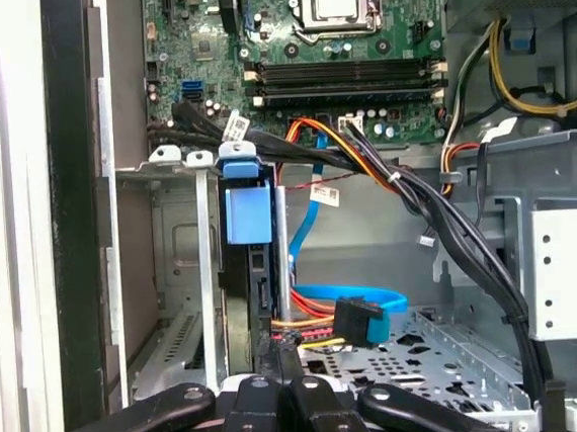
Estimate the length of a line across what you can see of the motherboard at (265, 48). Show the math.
Real span ≈ 24.2 cm
Edge pixels: (146, 48), (442, 48)
Span in the image = 442 - 146 = 296 px
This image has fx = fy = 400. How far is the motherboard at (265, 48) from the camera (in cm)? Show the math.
Distance from the camera = focal length * real span / span in the image = 400 * 24.2 / 296 = 32.7 cm
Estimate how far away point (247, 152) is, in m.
0.19
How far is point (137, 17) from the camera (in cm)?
31.7
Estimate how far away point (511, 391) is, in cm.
21.0
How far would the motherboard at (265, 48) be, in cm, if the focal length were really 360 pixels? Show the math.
Distance from the camera = focal length * real span / span in the image = 360 * 24.2 / 296 = 29.4 cm
